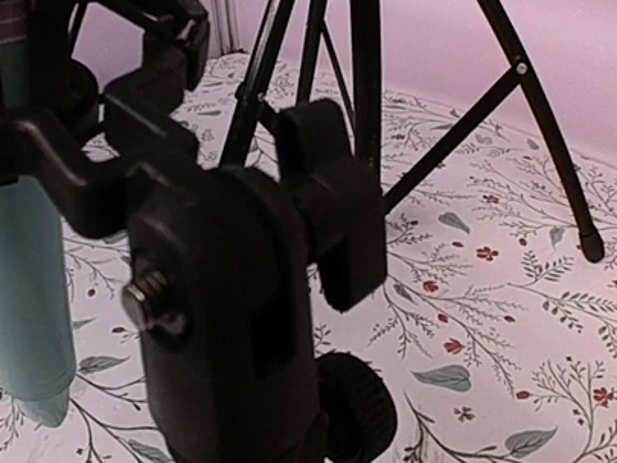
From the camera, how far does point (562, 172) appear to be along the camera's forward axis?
1.067 feet

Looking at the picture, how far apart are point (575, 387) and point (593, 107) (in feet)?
1.18

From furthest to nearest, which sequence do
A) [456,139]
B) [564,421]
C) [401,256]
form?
[401,256]
[456,139]
[564,421]

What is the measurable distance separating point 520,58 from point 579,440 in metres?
0.22

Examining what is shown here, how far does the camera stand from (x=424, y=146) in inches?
20.52

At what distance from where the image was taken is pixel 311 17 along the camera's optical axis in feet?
1.26

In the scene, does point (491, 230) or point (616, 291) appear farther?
point (491, 230)

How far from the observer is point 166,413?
0.06 metres

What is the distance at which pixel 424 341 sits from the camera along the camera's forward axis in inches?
11.90

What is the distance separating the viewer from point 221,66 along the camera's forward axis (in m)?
0.80

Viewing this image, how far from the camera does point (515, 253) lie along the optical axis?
1.213ft

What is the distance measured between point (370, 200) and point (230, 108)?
23.21 inches

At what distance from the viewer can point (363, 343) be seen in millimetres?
303

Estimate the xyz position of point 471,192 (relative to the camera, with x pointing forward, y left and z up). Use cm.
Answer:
(44.5, -14.5, 3.4)

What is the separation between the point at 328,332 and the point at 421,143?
282 millimetres

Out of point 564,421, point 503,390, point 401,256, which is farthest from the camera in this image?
point 401,256

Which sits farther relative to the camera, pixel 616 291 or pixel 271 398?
pixel 616 291

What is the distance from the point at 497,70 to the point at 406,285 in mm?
357

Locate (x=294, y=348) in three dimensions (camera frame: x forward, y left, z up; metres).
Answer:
(0.060, 0.001, -0.014)

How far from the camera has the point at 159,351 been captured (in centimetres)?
5.8

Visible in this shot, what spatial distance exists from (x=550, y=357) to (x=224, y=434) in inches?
10.95

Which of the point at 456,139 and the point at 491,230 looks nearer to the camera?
the point at 456,139

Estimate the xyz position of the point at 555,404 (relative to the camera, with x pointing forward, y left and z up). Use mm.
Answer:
(256, -139, -93)
